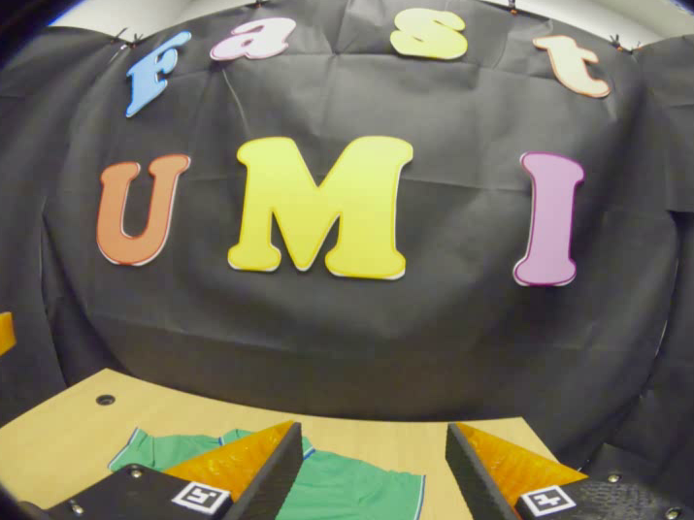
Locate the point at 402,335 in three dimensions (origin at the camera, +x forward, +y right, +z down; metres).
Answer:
(0.550, 0.101, 0.156)

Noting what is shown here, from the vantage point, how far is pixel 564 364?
510 millimetres

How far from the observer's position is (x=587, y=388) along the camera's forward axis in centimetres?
49.6

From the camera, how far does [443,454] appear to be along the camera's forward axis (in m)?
0.43

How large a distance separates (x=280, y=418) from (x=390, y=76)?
84.9 centimetres

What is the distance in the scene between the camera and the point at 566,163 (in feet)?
1.63

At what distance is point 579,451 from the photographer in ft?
1.61

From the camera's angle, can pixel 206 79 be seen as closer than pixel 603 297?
No

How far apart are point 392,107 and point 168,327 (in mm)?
700

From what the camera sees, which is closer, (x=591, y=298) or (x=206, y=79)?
(x=591, y=298)

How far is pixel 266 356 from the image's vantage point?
576 millimetres

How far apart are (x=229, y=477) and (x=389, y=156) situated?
575 millimetres

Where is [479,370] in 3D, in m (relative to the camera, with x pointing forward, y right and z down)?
(0.541, 0.263, 0.245)

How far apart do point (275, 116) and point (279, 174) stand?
0.15 m

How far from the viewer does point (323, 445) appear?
460mm

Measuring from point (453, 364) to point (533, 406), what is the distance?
0.25 m

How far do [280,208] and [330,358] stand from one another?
1.103ft

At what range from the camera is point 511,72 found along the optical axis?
53.6cm

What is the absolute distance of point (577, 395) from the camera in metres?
0.50

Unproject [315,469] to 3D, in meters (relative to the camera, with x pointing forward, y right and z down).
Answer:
(0.389, -0.059, 0.373)
